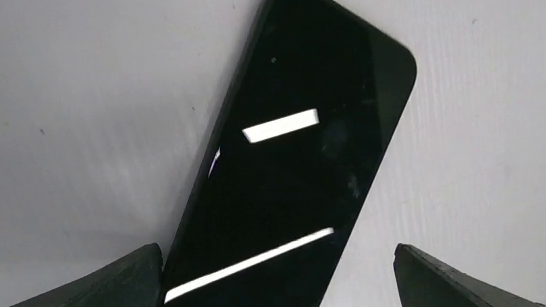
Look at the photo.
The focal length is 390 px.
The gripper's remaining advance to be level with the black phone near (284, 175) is 24mm.
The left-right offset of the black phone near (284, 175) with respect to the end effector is 3mm right.
